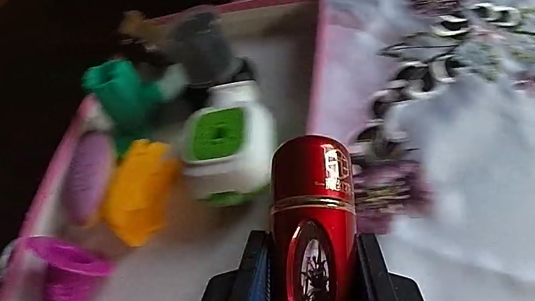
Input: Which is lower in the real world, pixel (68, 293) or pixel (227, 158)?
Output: pixel (68, 293)
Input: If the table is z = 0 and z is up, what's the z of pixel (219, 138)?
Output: roughly 4.4 cm
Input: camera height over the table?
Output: roughly 19.4 cm
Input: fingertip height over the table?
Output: roughly 7.1 cm
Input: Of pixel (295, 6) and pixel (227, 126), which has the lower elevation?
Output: pixel (295, 6)
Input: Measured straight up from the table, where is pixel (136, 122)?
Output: roughly 1.7 cm
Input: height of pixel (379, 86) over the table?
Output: roughly 0.0 cm
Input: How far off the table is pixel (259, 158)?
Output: roughly 3.8 cm
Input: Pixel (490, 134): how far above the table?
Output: roughly 0.0 cm
